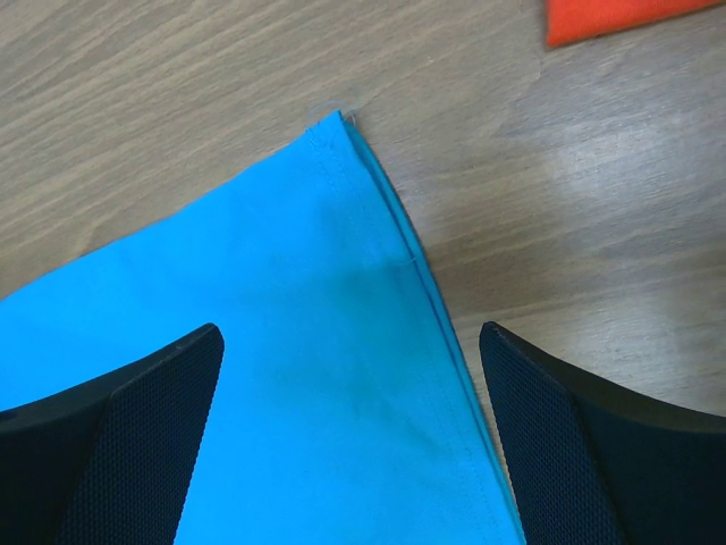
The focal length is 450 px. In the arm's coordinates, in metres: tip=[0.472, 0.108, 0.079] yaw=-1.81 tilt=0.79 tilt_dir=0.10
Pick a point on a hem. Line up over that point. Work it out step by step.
Hem: at (437, 341)
Where the gripper would land: (395, 300)
Error right in the image ~ 0.019 m
Error up in the image ~ -0.018 m
Image right, in the arm's axes = (cos(yaw), sin(yaw)) = (cos(-1.81), sin(-1.81)) = (-0.237, -0.972)
Image up, in the arm's axes = (-sin(yaw), cos(yaw)) = (0.972, -0.237)
Move = error right * image right + error up * image up = 0.019 * (-0.237, -0.972) + (-0.018) * (0.972, -0.237) = (-0.022, -0.014) m
New position = tip + move = (0.472, 0.108) + (-0.022, -0.014) = (0.450, 0.094) m
Distance to move = sqrt((-0.022)**2 + (-0.014)**2) = 0.026 m
Lined up to begin with (within 0.02 m)? 0.026 >= 0.02, so no
